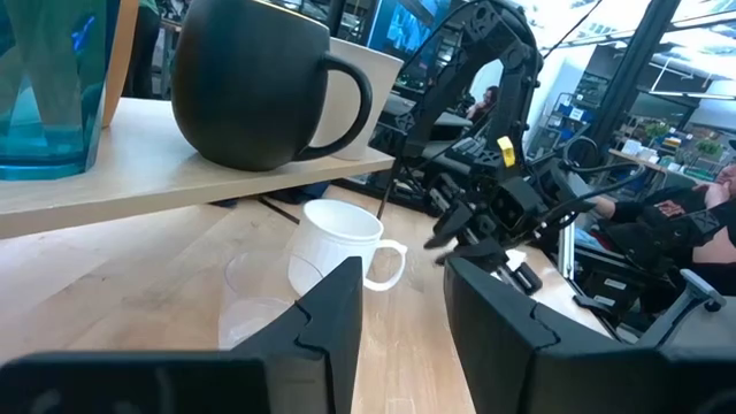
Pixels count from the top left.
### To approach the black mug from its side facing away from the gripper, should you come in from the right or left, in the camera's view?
left

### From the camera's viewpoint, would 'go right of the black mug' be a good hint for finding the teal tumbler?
no

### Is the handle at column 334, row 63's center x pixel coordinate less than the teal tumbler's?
no

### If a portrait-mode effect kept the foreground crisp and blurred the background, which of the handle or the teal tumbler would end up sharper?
the teal tumbler

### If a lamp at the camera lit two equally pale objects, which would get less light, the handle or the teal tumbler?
the handle

